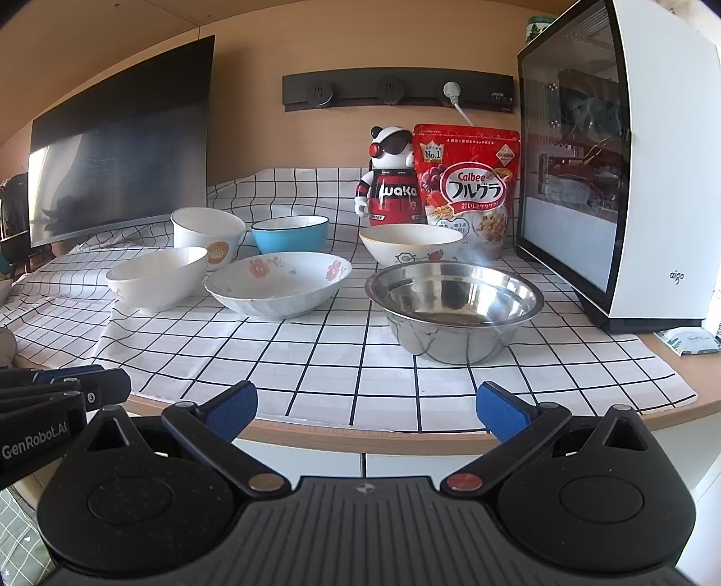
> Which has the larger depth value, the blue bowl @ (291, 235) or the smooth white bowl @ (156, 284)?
blue bowl
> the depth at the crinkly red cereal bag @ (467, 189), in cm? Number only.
57.0
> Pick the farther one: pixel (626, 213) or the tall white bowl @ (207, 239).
tall white bowl @ (207, 239)
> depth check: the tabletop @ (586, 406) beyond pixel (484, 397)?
yes
